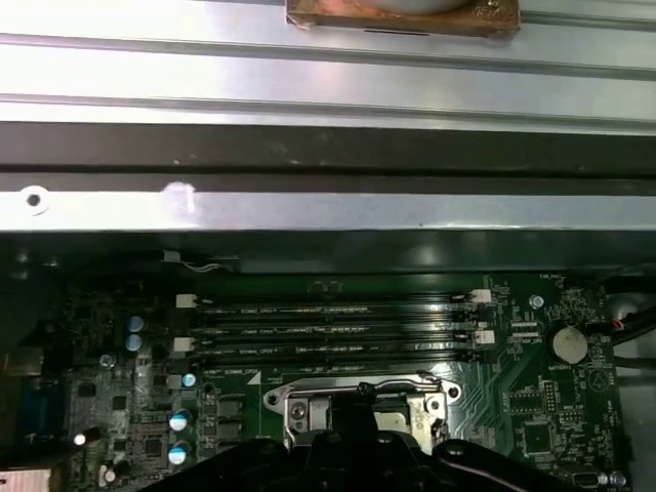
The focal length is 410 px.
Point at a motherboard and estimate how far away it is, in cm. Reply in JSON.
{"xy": [186, 369], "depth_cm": 18.9}
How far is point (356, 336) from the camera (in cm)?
21.5
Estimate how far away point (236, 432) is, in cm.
19.7
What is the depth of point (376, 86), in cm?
26.0
